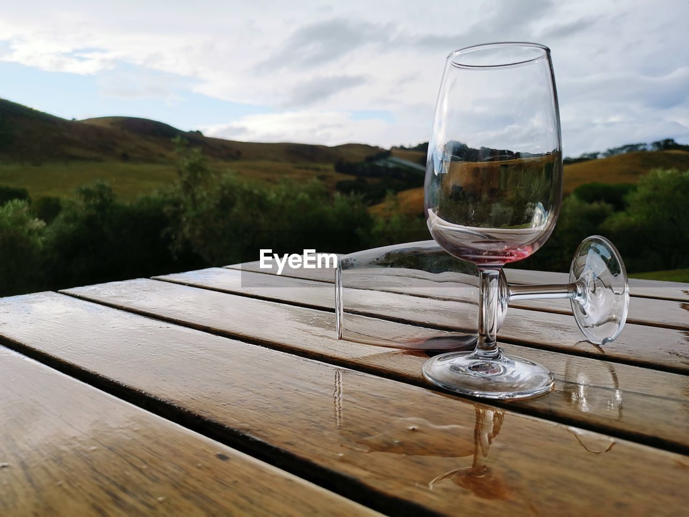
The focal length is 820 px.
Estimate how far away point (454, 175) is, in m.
0.360
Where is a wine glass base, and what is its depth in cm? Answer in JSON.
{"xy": [487, 375], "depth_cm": 36.5}
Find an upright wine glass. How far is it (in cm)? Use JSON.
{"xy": [494, 194], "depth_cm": 35.5}
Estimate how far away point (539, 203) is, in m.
0.355
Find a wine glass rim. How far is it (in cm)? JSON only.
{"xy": [498, 46], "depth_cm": 36.5}
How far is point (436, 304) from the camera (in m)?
0.436
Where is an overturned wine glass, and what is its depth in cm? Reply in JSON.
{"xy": [459, 298], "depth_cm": 42.6}
